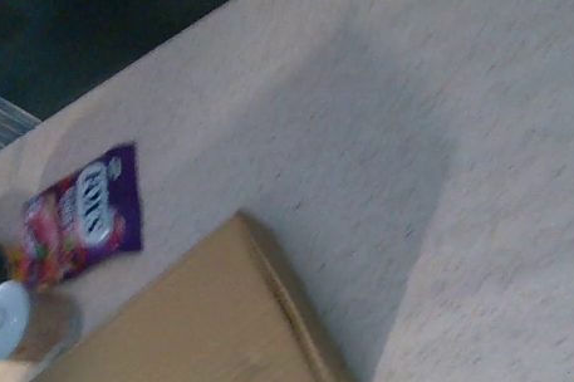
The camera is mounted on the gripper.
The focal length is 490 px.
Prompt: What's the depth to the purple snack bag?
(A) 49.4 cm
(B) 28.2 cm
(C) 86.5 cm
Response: (A) 49.4 cm

